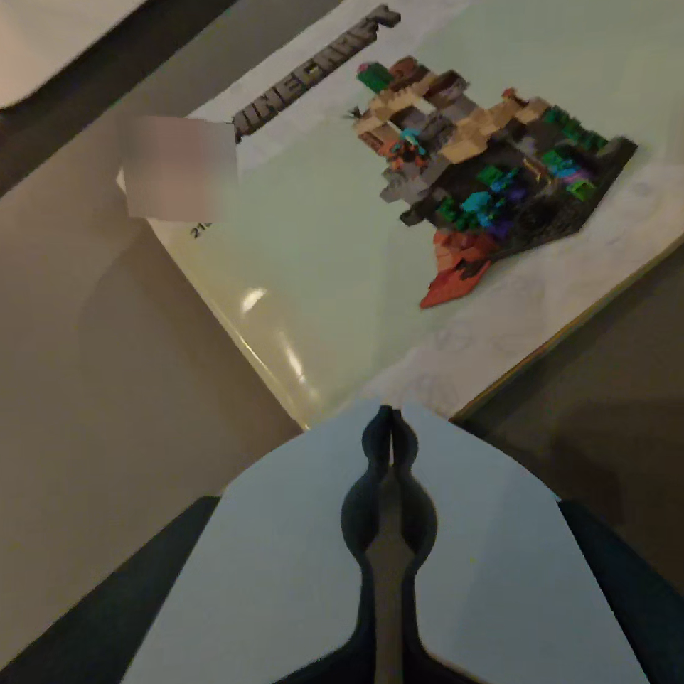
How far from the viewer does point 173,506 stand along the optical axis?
0.598 feet

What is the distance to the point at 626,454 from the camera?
0.141 m

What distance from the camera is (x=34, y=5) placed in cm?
35.7

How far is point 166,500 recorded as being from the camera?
7.25 inches

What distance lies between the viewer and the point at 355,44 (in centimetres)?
25.5

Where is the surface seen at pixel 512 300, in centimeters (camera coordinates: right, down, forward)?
(5.3, -1.0, 17.2)

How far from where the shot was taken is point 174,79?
11.47 inches

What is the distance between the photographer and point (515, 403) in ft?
0.523

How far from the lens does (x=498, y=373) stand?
0.162 metres

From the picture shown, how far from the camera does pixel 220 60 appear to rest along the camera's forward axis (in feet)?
0.940
